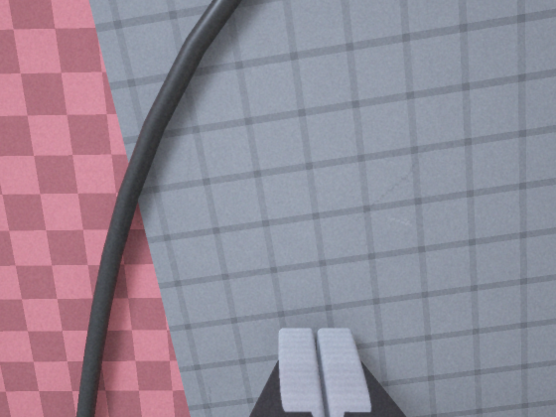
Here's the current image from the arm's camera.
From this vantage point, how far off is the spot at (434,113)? 11.2 centimetres or so.
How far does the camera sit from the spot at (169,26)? That's 10.8 centimetres.
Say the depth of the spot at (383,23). That's 10.7 centimetres.
